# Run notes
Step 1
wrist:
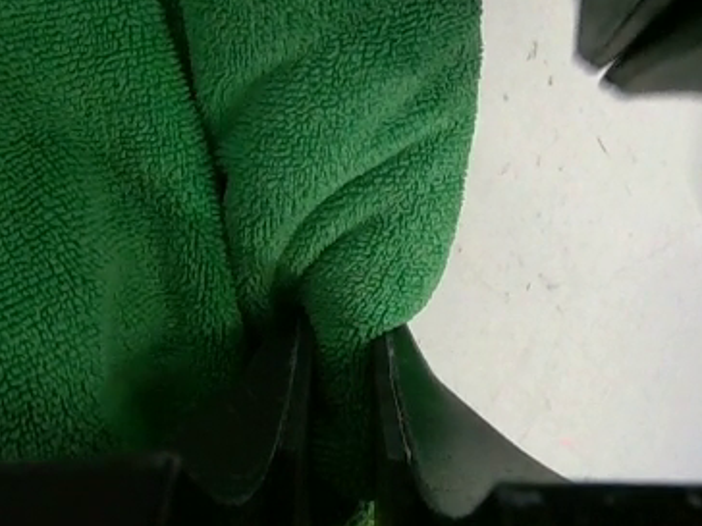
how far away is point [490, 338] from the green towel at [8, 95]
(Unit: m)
Approximately 0.170 m.

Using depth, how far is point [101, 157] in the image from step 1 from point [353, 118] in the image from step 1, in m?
They're about 0.044 m apart.

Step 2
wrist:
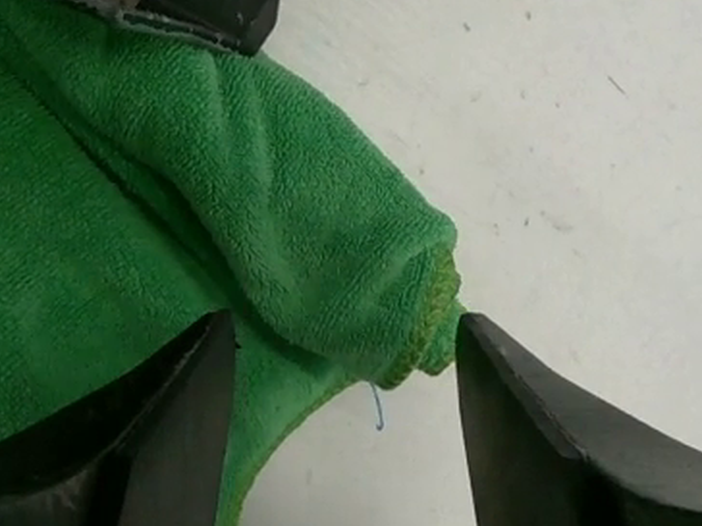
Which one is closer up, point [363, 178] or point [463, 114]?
Point [363, 178] is closer to the camera.

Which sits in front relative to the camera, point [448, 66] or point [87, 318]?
It looks like point [87, 318] is nearer.

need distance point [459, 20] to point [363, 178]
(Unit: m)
~0.094 m

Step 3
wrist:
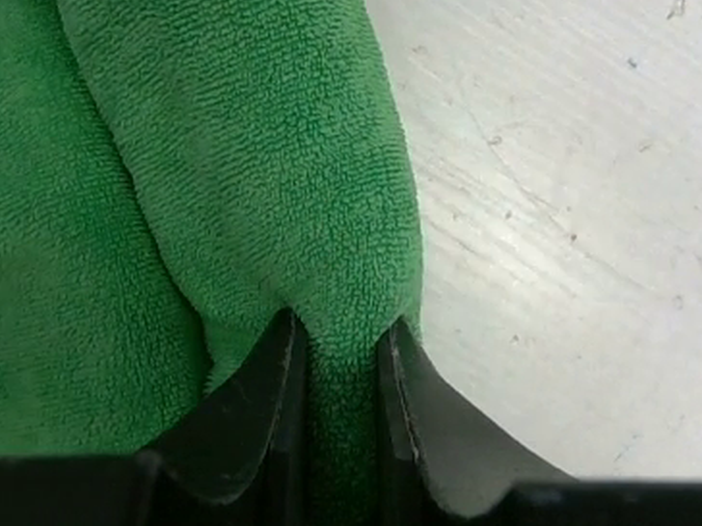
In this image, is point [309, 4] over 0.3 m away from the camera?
nope

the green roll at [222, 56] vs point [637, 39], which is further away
I think point [637, 39].

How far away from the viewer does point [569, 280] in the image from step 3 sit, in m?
About 0.196 m.

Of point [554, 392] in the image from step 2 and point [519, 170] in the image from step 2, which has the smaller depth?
Point [554, 392] in the image from step 2, by the look of it.

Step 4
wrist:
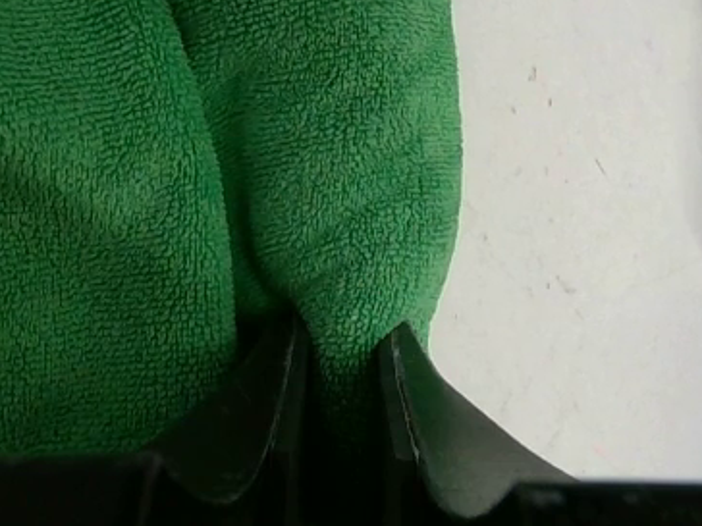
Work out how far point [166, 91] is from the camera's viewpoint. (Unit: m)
It's 0.120 m away.

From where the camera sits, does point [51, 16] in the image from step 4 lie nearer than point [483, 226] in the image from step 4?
yep

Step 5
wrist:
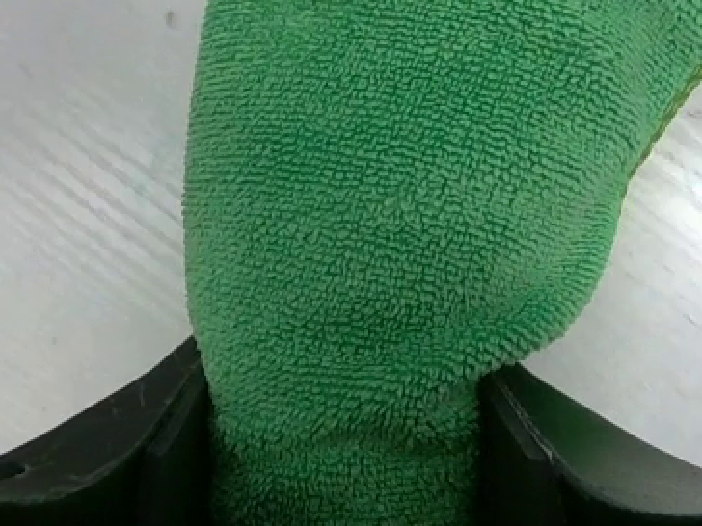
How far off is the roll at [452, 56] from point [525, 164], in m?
I'd say 0.018 m.

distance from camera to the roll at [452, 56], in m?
Roughly 0.101 m from the viewpoint.

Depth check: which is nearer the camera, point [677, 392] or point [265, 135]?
point [265, 135]

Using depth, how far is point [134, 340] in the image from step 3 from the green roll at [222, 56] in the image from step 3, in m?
Straight line: 0.061 m.

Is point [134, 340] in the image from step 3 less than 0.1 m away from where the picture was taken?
nope

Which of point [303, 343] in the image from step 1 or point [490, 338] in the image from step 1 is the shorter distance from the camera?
Point [303, 343] in the image from step 1, it seems.

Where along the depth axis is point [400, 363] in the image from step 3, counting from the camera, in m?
0.114 m or so.

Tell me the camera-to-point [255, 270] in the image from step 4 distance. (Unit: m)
Approximately 0.132 m.

